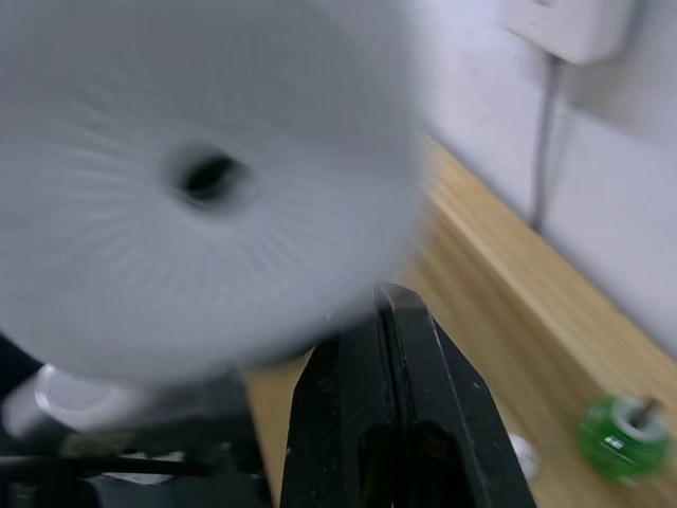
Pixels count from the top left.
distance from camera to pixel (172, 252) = 6.2 cm
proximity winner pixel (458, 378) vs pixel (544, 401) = Pixel (458, 378)
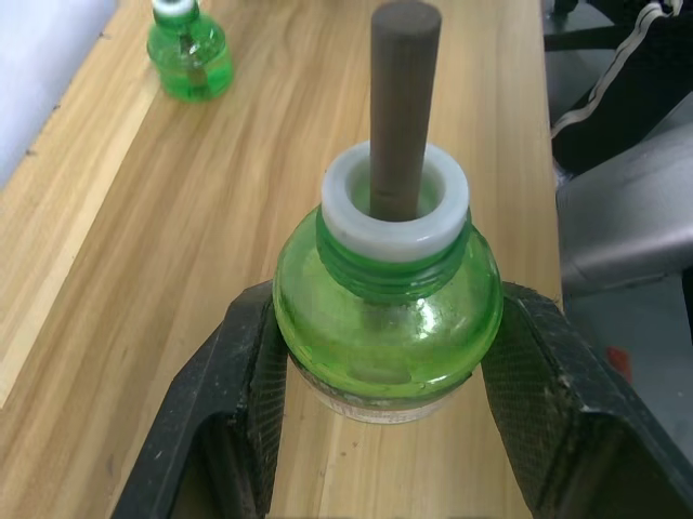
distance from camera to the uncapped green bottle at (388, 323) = 6.7 cm
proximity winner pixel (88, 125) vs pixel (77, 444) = Pixel (77, 444)
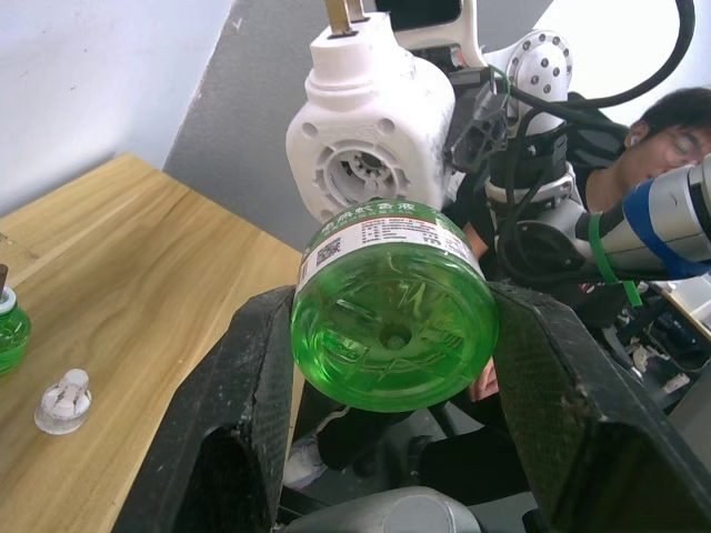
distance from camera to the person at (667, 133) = 78.0 cm
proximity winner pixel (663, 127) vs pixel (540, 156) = Pixel (540, 156)
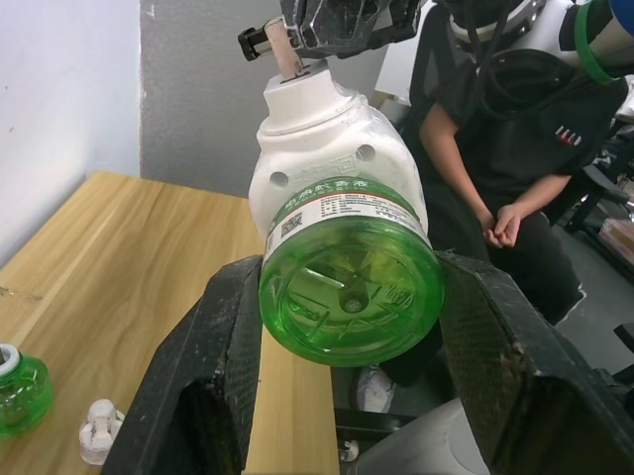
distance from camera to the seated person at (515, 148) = 88.1 cm
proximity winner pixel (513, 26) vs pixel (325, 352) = Pixel (325, 352)
